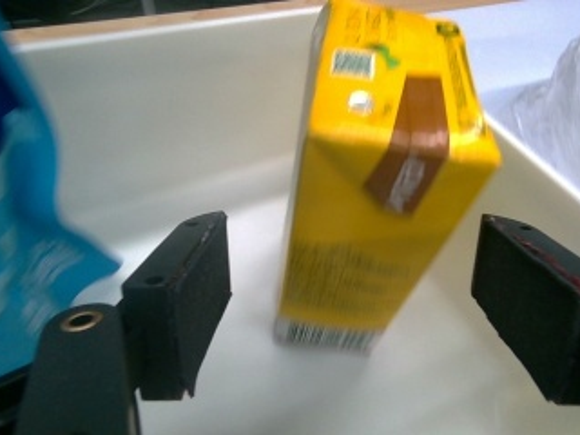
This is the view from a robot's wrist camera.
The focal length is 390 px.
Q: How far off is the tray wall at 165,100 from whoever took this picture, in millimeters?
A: 168
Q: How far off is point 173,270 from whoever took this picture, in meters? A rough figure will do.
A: 0.07
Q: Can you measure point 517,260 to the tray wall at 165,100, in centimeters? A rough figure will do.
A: 15
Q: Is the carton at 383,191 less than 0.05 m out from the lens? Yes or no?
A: no
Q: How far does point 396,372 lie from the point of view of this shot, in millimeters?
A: 154
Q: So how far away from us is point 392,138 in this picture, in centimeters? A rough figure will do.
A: 8
